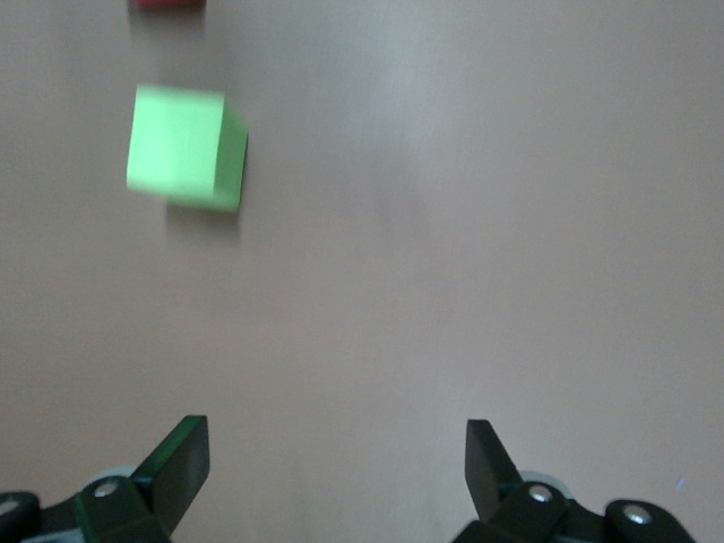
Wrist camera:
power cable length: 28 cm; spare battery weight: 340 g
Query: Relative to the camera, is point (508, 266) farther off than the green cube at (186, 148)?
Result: Yes.
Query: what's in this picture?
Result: a light green cube and the edge of a reddish object sit on a plain grayish surface, with two black gripper fingers at the bottom.
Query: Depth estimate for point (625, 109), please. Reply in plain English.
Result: It's about 32.7 cm away.
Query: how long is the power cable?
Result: the power cable is 28 cm long.
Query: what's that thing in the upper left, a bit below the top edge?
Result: it's a light green cube.
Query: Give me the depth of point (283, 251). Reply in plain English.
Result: 34.2 cm from the camera.
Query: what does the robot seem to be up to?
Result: probably reaching to pick up a block
